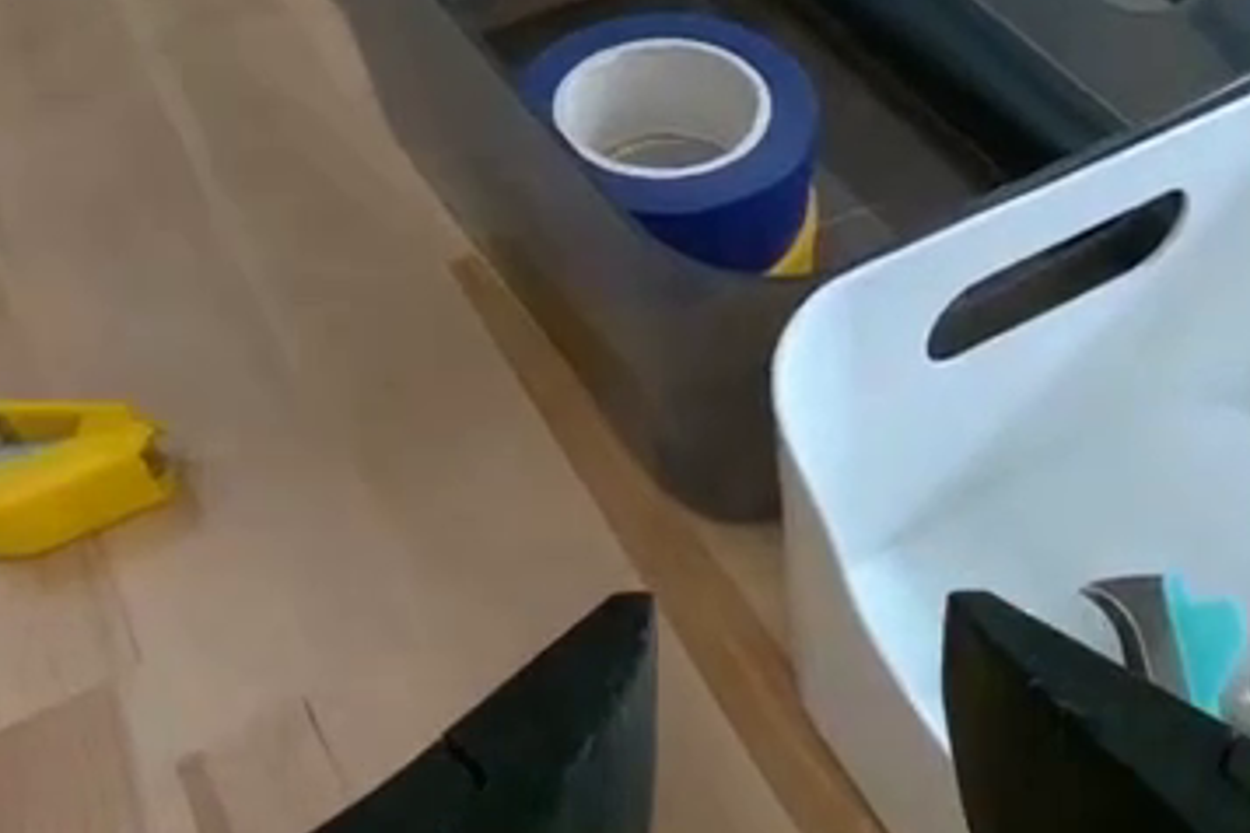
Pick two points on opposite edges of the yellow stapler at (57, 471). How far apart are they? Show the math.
Physical span ~ 2.8 cm
Opposite edges: (57, 404), (57, 544)
Span in pixels = 544 - 404 = 140 px
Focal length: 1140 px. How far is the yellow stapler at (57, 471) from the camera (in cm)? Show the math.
Distance = focal length * physical span / span in pixels = 1140 * 2.8 / 140 = 22.8 cm
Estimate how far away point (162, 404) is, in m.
0.25
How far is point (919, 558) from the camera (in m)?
0.23
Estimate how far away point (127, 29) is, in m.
0.33
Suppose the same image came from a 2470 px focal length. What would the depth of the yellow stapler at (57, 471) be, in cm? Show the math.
Distance = focal length * physical span / span in pixels = 2470 * 2.8 / 140 = 49.4 cm
